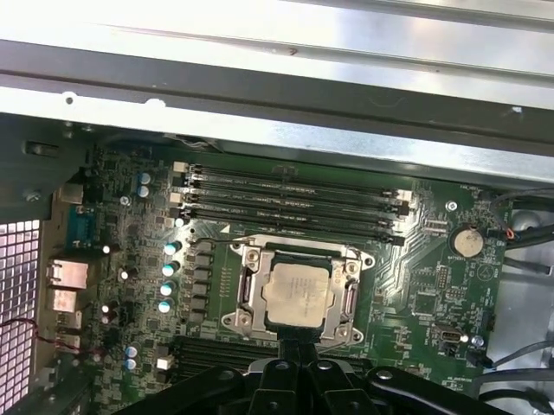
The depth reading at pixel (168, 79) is 8.9cm.
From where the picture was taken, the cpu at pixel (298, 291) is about 24.0cm away.
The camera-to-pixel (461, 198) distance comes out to 24.2cm.
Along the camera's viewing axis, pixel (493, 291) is 24.7cm out.
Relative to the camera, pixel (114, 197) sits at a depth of 24.5cm.
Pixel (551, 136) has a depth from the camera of 8.9cm.
